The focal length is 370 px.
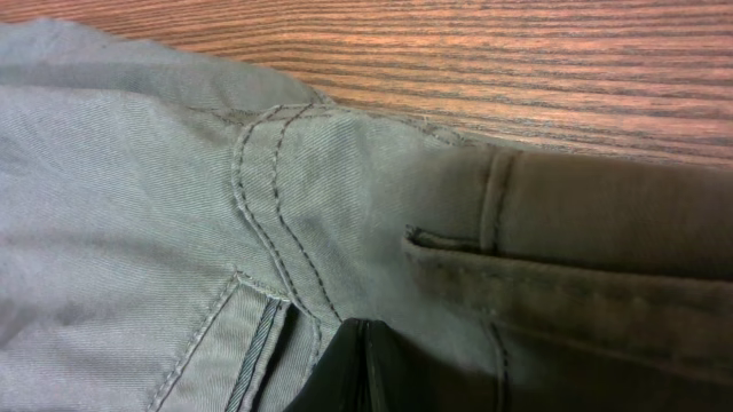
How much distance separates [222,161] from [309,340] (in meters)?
0.065

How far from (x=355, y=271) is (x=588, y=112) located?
81 mm

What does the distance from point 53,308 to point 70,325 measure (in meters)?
0.013

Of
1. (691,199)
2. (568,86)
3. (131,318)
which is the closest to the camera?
(691,199)

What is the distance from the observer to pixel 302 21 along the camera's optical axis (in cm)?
14.3

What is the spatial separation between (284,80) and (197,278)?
0.080 metres

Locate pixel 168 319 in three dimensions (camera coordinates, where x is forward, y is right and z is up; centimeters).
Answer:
(13.7, -7.2, -4.3)

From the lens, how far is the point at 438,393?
102 mm

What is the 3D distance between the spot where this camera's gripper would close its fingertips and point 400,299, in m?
0.017

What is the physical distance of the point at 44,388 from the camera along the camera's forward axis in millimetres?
150

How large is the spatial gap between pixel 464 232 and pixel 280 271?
0.199 ft

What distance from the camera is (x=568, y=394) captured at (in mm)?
93

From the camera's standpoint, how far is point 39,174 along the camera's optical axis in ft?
0.538

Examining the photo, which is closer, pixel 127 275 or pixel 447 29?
pixel 447 29

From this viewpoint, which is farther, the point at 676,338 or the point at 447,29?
the point at 447,29

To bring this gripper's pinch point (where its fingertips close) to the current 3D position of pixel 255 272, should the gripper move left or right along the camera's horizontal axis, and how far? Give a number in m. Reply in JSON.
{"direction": "left", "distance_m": 0.036}

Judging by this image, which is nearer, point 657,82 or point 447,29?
point 657,82

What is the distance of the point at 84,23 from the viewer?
0.610 feet

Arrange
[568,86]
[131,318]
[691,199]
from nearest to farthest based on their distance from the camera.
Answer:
1. [691,199]
2. [568,86]
3. [131,318]

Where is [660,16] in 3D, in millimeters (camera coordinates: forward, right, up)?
(104, 84, 53)

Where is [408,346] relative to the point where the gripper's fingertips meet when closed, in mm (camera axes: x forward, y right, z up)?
(10, 13, -5)

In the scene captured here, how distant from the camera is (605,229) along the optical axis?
0.088 metres

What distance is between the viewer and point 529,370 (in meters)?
0.095

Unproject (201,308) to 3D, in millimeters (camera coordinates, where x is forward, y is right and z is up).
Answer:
(134, -59, -38)

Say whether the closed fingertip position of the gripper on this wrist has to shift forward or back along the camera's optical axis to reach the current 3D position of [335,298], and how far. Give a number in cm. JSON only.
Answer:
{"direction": "forward", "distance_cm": 2.1}

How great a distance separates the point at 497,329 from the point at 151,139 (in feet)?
0.426

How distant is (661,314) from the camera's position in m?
0.085
